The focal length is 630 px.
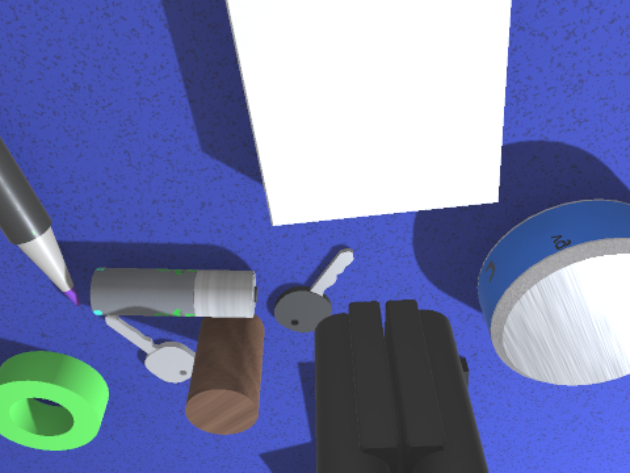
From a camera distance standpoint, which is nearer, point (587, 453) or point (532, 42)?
point (532, 42)

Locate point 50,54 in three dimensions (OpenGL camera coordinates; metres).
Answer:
(-0.095, 0.065, -0.224)

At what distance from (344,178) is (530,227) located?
87 mm

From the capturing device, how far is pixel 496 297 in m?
0.261

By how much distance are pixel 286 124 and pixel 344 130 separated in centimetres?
2.0

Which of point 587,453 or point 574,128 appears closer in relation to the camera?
point 574,128

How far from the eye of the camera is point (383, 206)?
0.776 feet

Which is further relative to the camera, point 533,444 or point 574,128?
point 533,444

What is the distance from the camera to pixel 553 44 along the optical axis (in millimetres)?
224

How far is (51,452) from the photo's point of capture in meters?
0.373

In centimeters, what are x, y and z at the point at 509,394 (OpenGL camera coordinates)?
(10.7, -8.7, -34.4)

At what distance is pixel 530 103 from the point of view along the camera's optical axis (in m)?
0.238

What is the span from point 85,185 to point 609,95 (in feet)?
0.685

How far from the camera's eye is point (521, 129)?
0.803 ft

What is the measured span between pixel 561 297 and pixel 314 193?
108 millimetres

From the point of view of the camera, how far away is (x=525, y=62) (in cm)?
22.8

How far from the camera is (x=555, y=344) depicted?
0.881ft
